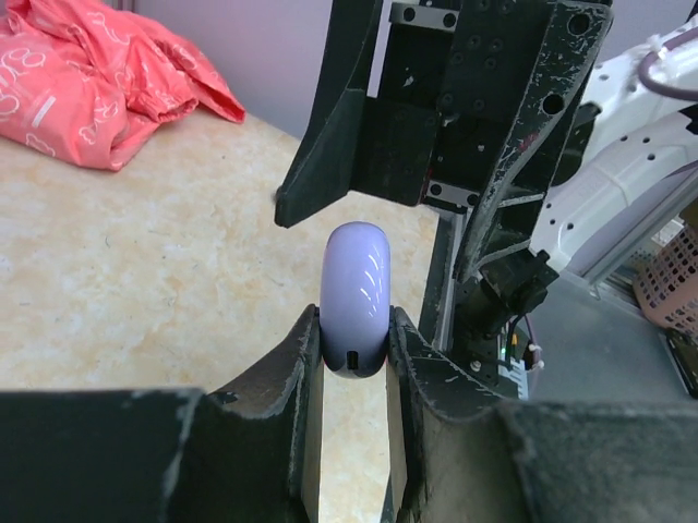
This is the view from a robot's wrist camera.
distance camera the surface at (110, 67)
Reply in plain English. -> The camera is separated from the surface at (110, 67) by 573mm.
What is the depth value of the surface at (420, 26)? Reply in plain English. -> The surface at (420, 26) lies at roughly 202mm from the camera.
Tell me if the surface at (142, 45) is beyond 1000mm from the camera. -> no
Where along the depth axis is the surface at (400, 186), counting from the camera? Reply in plain English. -> From the lens, the surface at (400, 186) is about 221mm away.
How far is it from the surface at (177, 186) over to the surface at (142, 45)? Reply in plain English. -> The surface at (177, 186) and the surface at (142, 45) sit about 236mm from each other.
Find the distance between the surface at (230, 390) and the surface at (400, 186). Reply in plain English. -> In the real scene, the surface at (230, 390) and the surface at (400, 186) are separated by 162mm, point to point.
